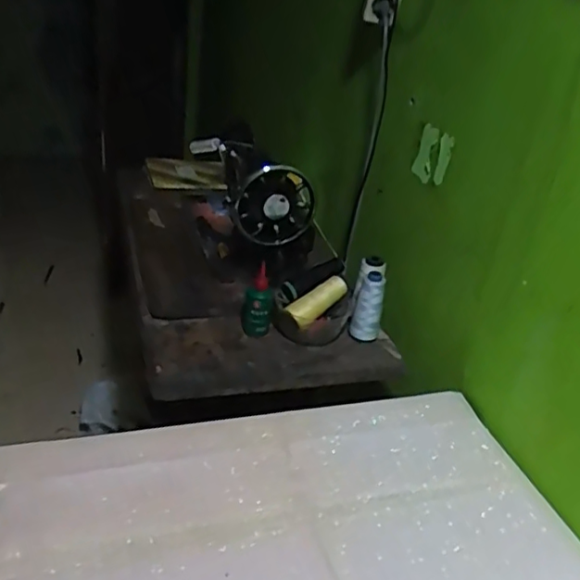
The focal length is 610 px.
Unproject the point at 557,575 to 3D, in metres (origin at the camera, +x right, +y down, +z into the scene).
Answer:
(0.274, 0.293, 0.625)

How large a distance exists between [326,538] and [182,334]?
1.306 feet

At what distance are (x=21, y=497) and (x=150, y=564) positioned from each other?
0.539 ft

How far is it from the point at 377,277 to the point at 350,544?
0.403 metres

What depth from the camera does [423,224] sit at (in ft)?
3.094

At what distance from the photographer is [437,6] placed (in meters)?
0.842

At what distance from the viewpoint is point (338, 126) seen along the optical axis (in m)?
1.187

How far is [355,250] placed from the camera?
3.594 feet

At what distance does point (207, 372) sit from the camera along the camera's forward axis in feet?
2.827

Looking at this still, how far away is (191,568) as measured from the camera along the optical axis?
0.588m

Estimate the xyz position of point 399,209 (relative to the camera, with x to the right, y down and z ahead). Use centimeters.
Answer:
(17.7, -12.9, 98.1)

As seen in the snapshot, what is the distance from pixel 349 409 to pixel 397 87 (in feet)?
1.610

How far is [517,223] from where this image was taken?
0.735 meters

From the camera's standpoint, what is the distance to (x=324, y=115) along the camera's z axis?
1.174 metres

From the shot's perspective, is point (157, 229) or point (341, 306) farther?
point (157, 229)

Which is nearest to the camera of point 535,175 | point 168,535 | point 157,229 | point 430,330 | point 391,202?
point 168,535

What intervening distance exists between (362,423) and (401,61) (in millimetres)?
540

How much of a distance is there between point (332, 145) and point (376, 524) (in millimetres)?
773

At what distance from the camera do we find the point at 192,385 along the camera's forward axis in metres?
0.846

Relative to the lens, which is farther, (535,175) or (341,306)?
(341,306)

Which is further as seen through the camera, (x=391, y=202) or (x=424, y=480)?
(x=391, y=202)

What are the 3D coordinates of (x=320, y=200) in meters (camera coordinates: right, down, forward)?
(0.062, -0.185, 1.258)

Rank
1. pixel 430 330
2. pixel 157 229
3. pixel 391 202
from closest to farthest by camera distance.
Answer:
pixel 430 330
pixel 391 202
pixel 157 229
